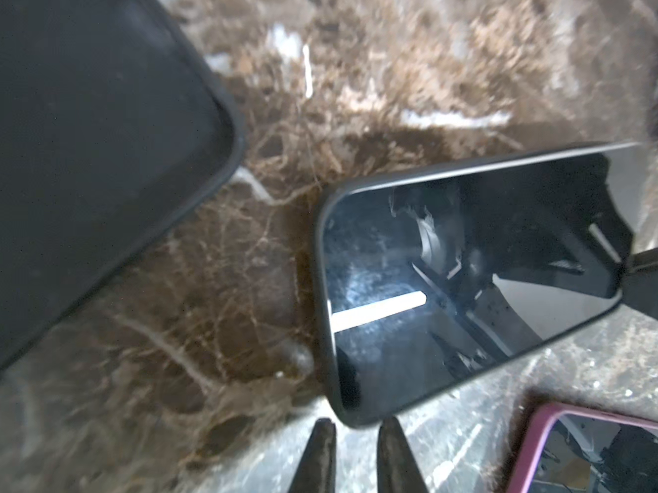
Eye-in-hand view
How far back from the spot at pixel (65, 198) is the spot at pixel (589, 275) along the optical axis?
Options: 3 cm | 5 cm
5 cm
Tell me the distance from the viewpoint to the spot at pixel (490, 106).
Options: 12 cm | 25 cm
12 cm
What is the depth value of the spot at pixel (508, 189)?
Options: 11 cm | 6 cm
11 cm
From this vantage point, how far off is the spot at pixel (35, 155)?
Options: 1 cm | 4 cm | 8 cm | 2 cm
8 cm
